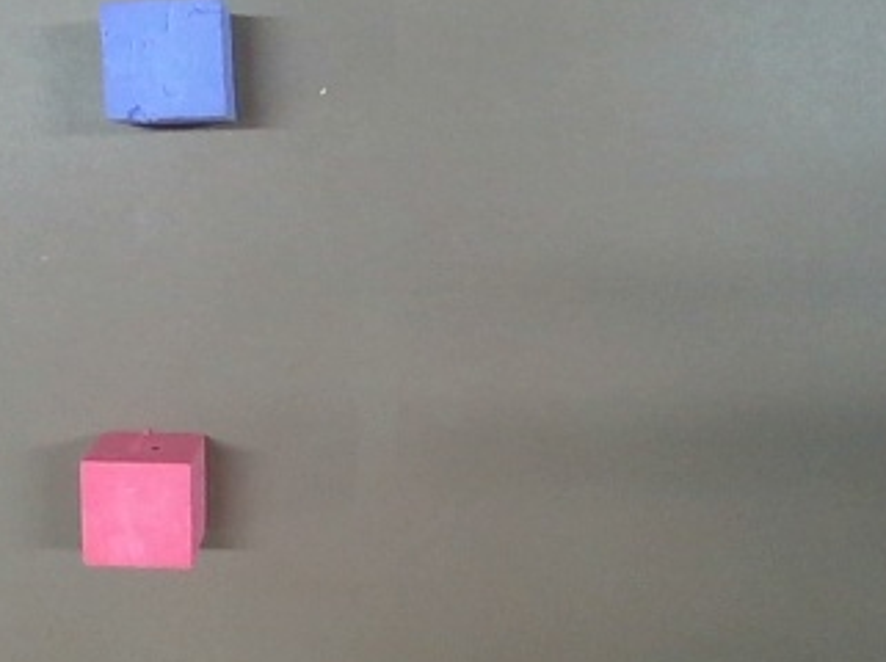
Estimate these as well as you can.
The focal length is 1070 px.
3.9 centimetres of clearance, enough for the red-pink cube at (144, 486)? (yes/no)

No.

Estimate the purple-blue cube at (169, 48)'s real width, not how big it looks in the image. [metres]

0.064 metres.

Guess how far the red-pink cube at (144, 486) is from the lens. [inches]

22.5 inches.

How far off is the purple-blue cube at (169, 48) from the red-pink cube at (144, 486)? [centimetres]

22.8 centimetres.

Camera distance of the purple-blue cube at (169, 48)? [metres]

0.535 metres.

